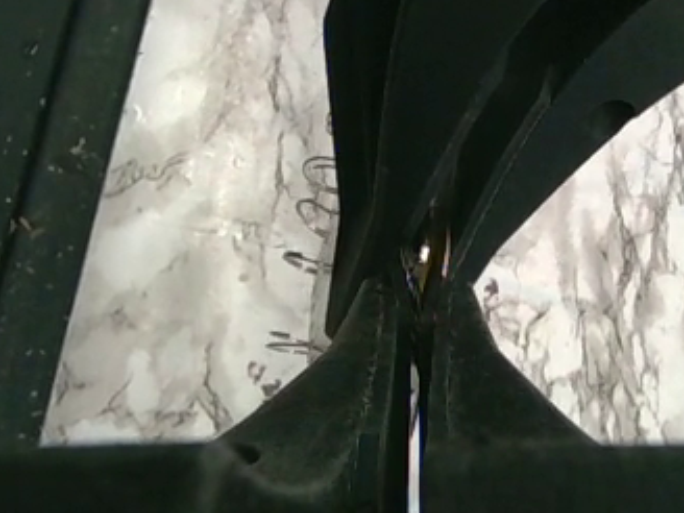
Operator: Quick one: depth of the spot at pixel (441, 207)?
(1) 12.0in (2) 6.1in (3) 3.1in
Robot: 2
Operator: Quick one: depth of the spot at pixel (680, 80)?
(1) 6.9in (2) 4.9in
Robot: 2
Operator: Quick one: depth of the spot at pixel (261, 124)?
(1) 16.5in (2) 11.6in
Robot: 1
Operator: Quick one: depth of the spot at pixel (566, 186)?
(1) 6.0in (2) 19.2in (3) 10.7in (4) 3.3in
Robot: 2
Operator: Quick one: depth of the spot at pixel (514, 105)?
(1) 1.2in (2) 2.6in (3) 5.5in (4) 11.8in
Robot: 3
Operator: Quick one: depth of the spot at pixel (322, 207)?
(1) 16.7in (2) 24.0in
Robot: 1
